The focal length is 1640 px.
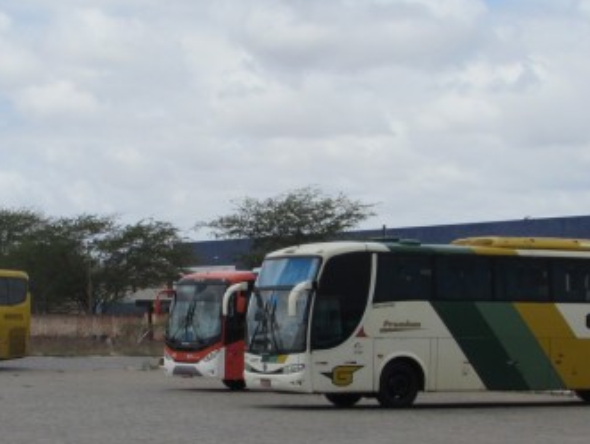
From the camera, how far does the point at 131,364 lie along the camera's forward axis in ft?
174

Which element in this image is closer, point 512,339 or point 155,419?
point 155,419

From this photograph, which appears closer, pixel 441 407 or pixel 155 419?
pixel 155 419

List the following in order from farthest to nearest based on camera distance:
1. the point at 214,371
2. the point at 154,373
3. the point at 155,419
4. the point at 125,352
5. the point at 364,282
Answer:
1. the point at 125,352
2. the point at 154,373
3. the point at 214,371
4. the point at 364,282
5. the point at 155,419

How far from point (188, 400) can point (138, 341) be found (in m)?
39.7

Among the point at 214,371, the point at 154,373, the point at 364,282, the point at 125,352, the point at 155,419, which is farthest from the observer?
the point at 125,352

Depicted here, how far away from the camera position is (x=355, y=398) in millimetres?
30703

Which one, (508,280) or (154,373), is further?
(154,373)

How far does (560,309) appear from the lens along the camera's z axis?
3192 centimetres

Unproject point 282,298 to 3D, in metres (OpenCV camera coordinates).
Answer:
(-0.23, 1.39, 29.84)

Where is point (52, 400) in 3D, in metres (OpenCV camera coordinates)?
(-4.47, 3.29, 30.23)

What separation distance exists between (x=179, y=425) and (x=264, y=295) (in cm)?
673

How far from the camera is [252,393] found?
3663 cm

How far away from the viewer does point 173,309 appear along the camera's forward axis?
3840 centimetres

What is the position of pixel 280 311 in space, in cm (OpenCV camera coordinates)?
(-26, 161, 2974)

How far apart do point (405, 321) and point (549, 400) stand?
673 cm

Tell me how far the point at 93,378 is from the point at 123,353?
23.2 metres

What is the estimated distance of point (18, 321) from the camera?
48.4m

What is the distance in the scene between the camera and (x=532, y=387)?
31475mm

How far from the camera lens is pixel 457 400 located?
34.7 metres

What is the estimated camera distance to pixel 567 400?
35340mm

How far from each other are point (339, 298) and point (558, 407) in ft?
18.3

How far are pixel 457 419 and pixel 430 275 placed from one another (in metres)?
4.26
